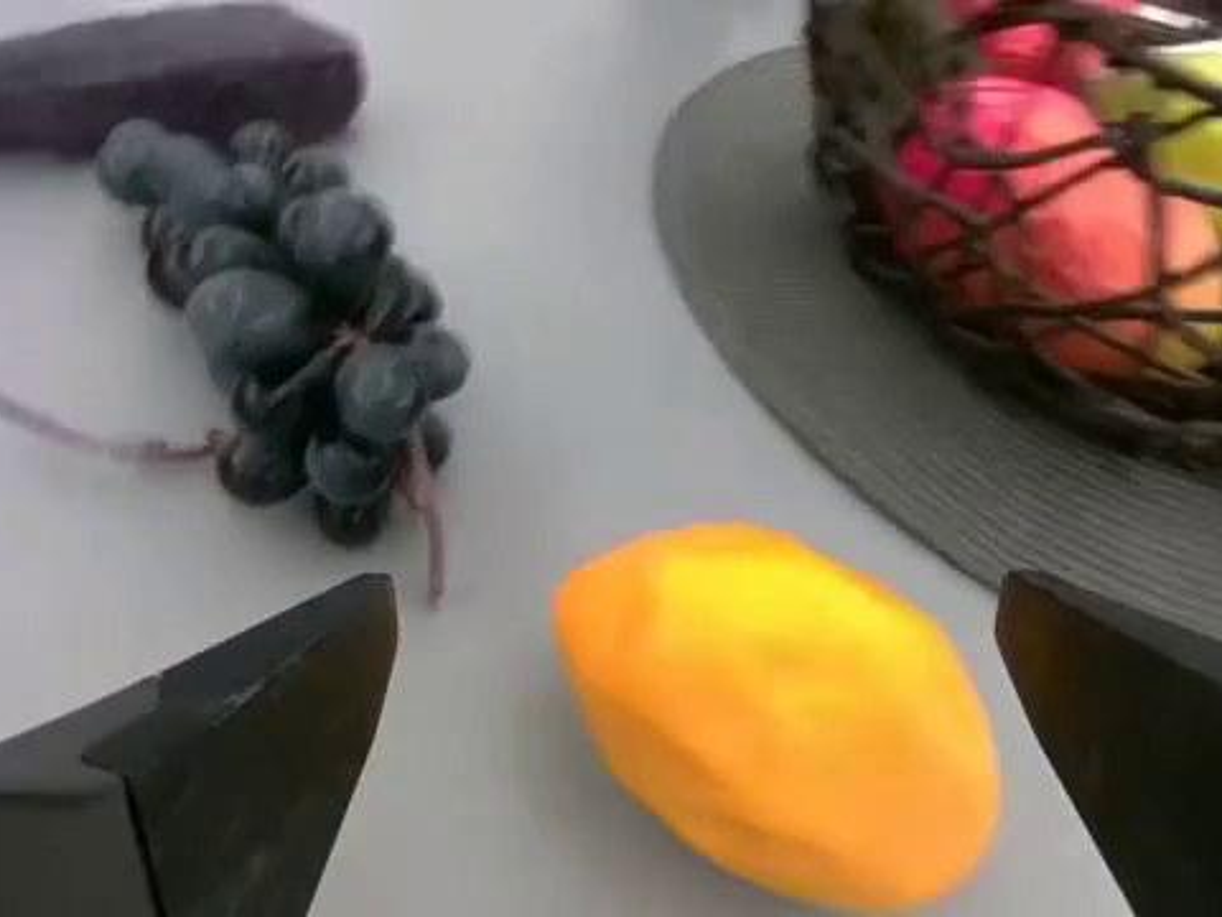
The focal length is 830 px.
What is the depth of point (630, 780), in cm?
13.2
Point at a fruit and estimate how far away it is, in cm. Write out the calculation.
Location: (782, 711)
Edge pixels: (572, 573), (983, 847)
Apparent size = sqrt((983 - 572)^2 + (847 - 573)^2) = 494 px
Physical size ≈ 7.8 cm
Distance from the camera = focal length * physical size / apparent size = 830 * 7.8 / 494 = 13.1 cm
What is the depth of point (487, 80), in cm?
31.8
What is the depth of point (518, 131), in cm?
29.9
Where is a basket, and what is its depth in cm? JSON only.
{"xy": [1213, 411], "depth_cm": 20.1}
